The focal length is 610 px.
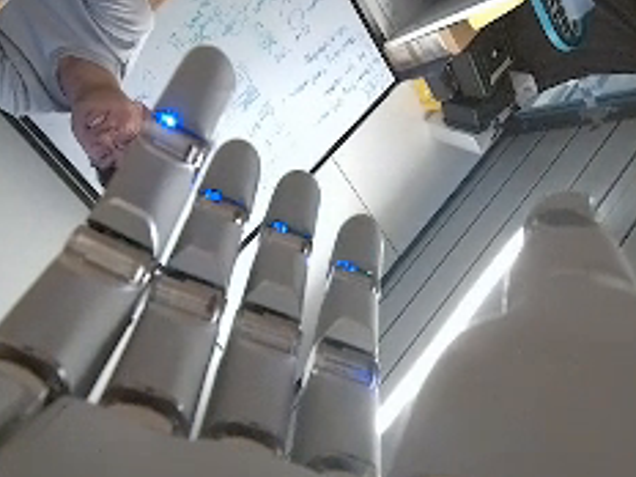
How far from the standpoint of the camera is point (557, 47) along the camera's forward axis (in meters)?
2.176

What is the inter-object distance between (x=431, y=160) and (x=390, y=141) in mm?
243

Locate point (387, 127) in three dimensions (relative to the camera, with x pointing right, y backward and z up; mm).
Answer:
(313, -2681, 438)

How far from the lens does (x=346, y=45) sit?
233.3cm

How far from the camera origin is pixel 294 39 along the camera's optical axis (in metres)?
2.238

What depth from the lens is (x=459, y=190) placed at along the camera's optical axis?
9.444 feet

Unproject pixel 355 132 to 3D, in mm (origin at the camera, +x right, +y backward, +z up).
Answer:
(151, -2383, 368)

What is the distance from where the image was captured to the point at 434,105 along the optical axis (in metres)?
2.728

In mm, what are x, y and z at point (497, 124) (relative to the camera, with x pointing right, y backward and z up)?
(786, -2639, 449)

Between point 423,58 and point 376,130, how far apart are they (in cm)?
34.9

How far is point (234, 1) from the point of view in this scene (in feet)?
6.994

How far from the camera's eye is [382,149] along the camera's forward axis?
8.791ft

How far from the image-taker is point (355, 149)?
2.614m

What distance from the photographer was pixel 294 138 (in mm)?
2264
